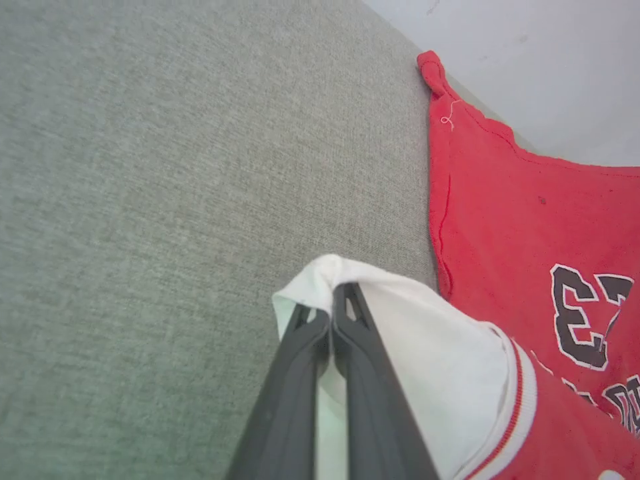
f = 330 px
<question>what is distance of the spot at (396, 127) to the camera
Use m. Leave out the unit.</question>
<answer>0.205</answer>
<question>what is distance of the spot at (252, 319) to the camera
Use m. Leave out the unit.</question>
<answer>0.122</answer>
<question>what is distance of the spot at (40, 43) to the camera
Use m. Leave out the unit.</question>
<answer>0.117</answer>
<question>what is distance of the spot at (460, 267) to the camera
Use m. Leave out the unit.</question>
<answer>0.182</answer>
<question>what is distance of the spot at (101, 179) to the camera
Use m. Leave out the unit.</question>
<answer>0.112</answer>
